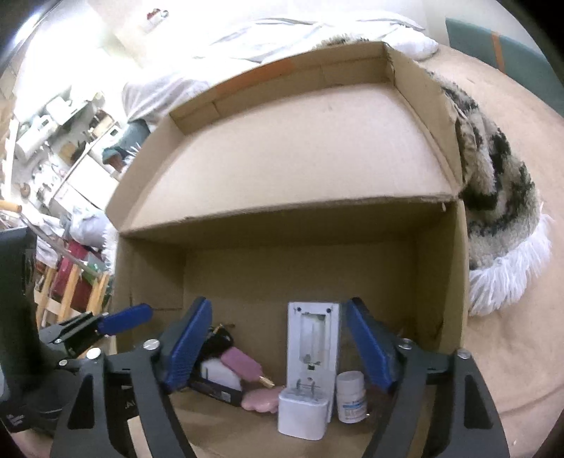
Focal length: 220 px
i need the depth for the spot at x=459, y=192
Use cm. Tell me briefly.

From the viewpoint of this photo, the spot at x=459, y=192 is 7.0 cm away.

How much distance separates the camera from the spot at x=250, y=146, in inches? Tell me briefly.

The spot at x=250, y=146 lies at roughly 6.0 in from the camera.

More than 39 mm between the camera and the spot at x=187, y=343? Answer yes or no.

Yes.

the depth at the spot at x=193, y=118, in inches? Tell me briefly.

The spot at x=193, y=118 has a depth from the camera of 9.3 in.

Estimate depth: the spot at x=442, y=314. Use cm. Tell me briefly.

The spot at x=442, y=314 appears at a camera distance of 8.7 cm.

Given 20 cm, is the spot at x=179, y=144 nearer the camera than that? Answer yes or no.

No.

